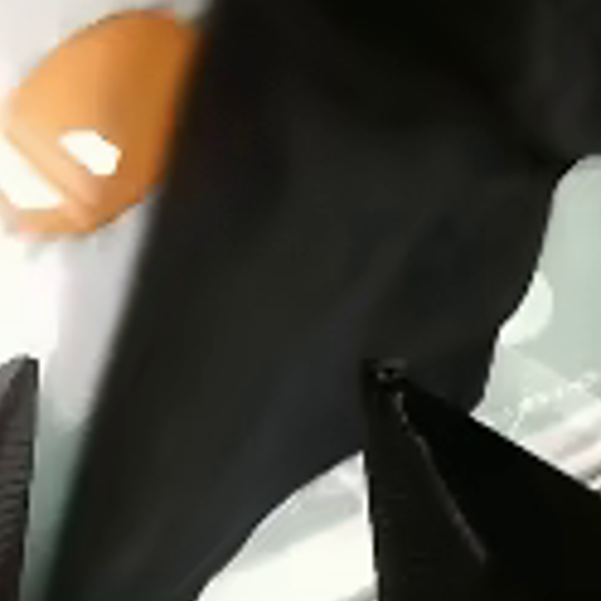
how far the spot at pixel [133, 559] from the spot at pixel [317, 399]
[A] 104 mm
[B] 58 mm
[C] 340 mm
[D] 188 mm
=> [B] 58 mm
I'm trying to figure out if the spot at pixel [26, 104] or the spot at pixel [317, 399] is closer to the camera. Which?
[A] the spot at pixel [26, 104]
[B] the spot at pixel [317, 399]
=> [A] the spot at pixel [26, 104]
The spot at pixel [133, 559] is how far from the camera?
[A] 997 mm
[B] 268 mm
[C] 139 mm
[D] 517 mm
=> [B] 268 mm
